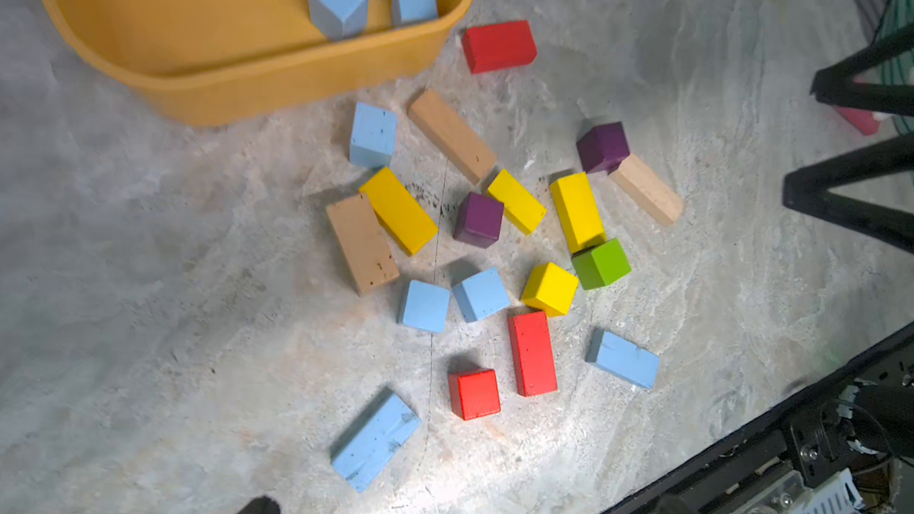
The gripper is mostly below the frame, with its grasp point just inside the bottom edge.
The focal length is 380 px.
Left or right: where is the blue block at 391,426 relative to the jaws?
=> left
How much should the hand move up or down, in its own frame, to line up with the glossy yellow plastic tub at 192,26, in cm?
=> up by 13
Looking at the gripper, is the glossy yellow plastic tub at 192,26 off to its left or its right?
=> left
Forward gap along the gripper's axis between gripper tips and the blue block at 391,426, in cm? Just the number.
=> 14
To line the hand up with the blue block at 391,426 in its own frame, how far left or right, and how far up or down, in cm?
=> left by 5, down by 11
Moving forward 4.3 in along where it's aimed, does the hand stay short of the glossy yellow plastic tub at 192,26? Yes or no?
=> yes
